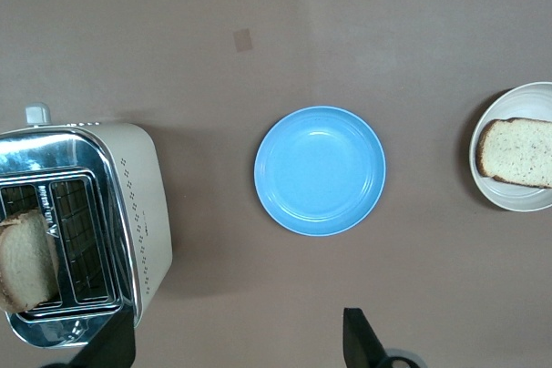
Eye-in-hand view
Tell me whether the blue plate at pixel (320,165) needs to go down or up in the image to reach the pale bread slice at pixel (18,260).
(a) down
(b) up
a
To open up space between the gripper and the blue plate at pixel (320,165), which way should the gripper move sideways?
(a) left
(b) right
a
I need the toaster at the blue plate at pixel (320,165). Do I move it left or right in the picture?
(a) right
(b) left
a
Using the pale bread slice as the anchor, say whether the blue plate at pixel (320,165) is right or left of it in the image.
(a) left
(b) right
b
On screen, relative to the toaster, is the pale bread slice up or down?
(a) up
(b) down
b
Imagine the robot picked up the pale bread slice and placed it at the blue plate at pixel (320,165). Would it have moved the object closer to the camera or farther from the camera?
(a) closer
(b) farther
b
From the camera's point of view, does the blue plate at pixel (320,165) need to move closer or farther to get to the toaster?
(a) closer
(b) farther
a
